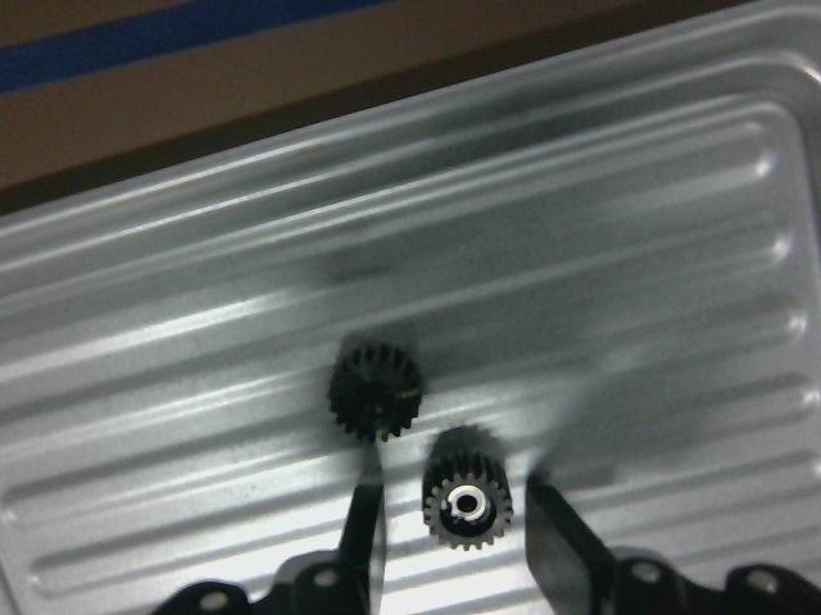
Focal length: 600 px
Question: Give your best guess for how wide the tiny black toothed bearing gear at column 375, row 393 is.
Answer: 2.1 cm

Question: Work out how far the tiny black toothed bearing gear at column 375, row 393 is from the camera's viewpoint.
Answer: 13.6 cm

